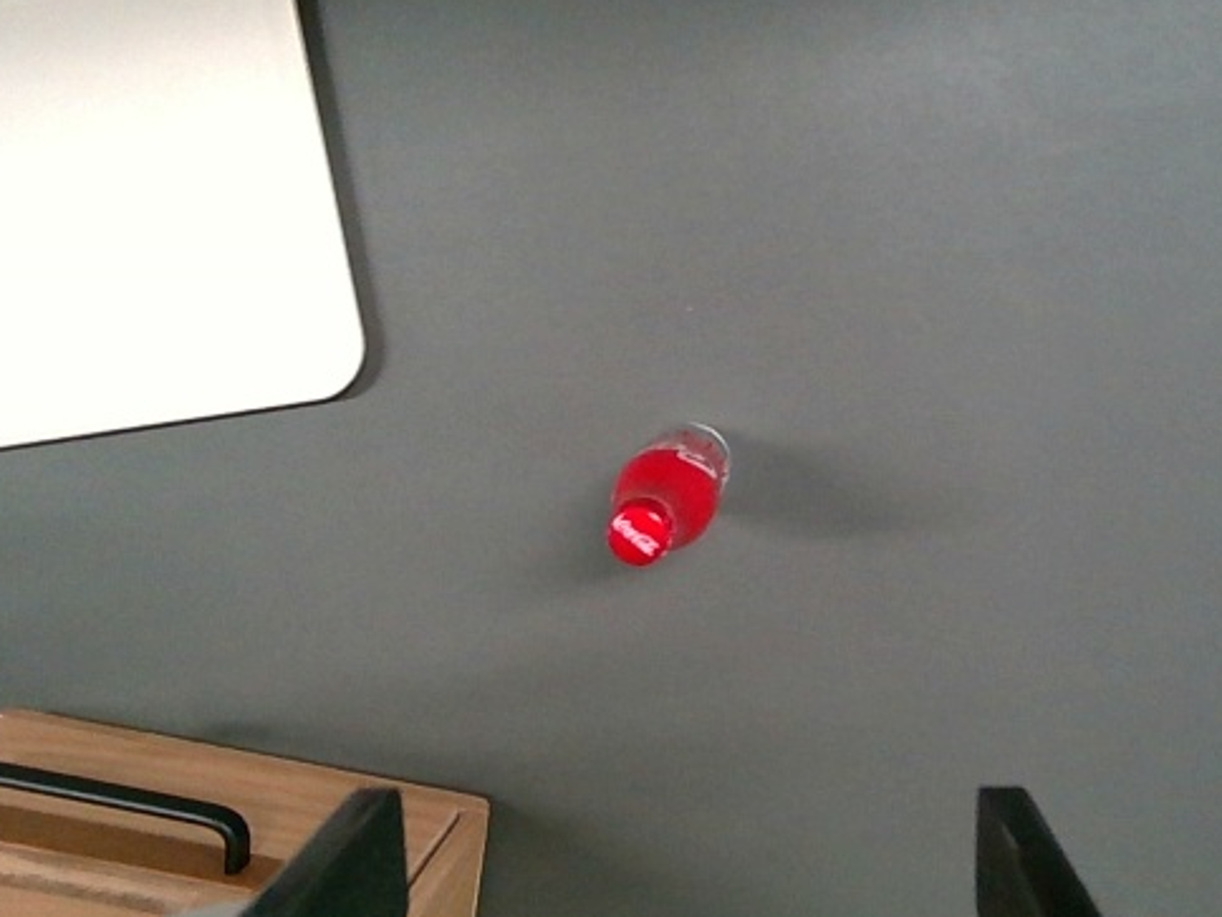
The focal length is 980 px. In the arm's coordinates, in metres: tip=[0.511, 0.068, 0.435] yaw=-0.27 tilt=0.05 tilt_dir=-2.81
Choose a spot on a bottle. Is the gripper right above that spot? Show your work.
Bottle: at (670, 483)
Where the gripper would land: (757, 445)
Offset right in the image ≈ -0.043 m
Offset up in the image ≈ -0.008 m
Image right, in the arm's axes = (cos(yaw), sin(yaw)) = (cos(-0.27), sin(-0.27)) = (0.964, -0.267)
Image up, in the arm's axes = (-sin(yaw), cos(yaw)) = (0.267, 0.964)
Move = offset right · image right + offset up · image up = -0.043 · (0.964, -0.267) + (-0.008) · (0.267, 0.964) = (-0.044, 0.004) m
Goal = tip + move = (0.511, 0.068) + (-0.044, 0.004) = (0.467, 0.072) m
Distance to move = √((-0.044)² + 0.004²) = 0.044 m
Lined up (within 0.02 m)? 0.044 ≥ 0.02, so no
